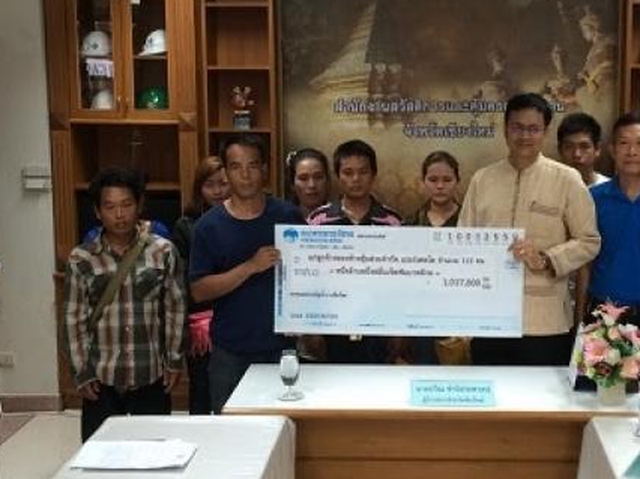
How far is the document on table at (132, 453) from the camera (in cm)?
261.5
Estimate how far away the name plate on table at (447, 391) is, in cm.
319.9
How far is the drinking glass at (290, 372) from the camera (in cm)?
314.3
